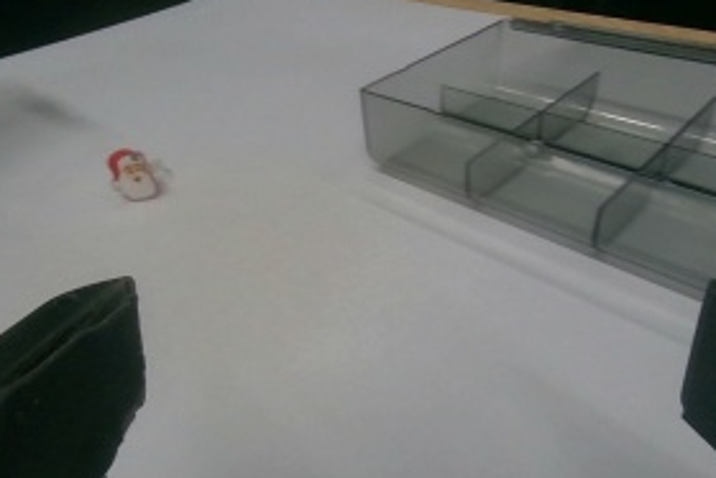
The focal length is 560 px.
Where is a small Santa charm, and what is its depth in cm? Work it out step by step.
Pixel: (134, 180)
Edges: (124, 148), (140, 197)
Apparent span = √((140 − 124)² + (197 − 148)²) = 52 px
Actual span ≈ 2.5 cm
Distance from the camera = focal length × actual span ÷ apparent span = 560 × 2.5 ÷ 52 = 26.9 cm
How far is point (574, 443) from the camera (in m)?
0.16
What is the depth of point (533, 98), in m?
0.33
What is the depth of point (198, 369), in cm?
19.8
